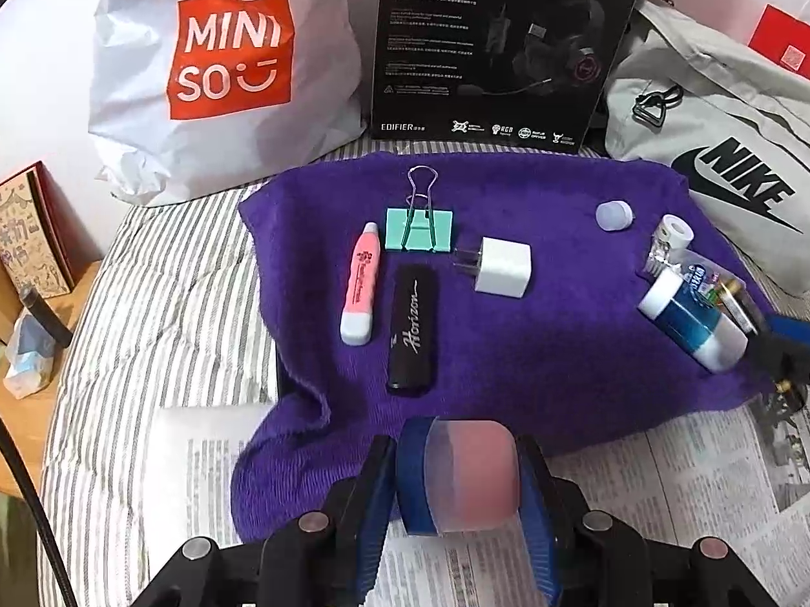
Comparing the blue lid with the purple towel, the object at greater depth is the purple towel.
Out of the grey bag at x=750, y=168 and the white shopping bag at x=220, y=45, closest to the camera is the white shopping bag.
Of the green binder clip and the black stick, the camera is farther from the green binder clip.
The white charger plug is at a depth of 217 mm.
